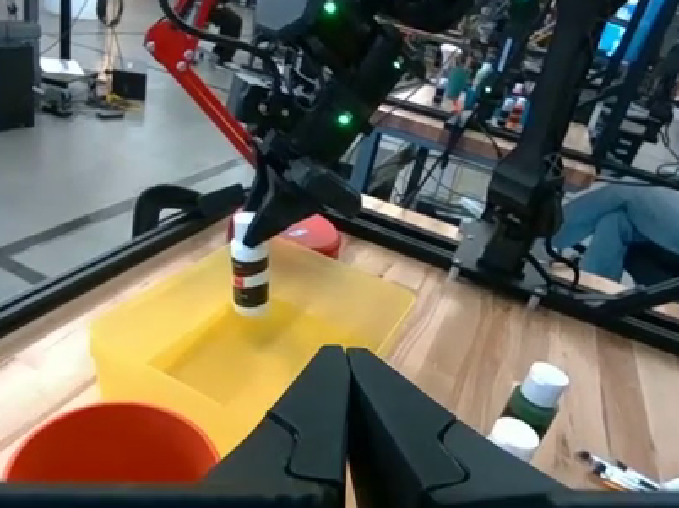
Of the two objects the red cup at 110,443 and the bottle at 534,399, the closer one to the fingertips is the red cup.
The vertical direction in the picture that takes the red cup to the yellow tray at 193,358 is up.
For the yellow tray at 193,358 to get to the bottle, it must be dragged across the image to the right.
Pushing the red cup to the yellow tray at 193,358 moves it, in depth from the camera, farther
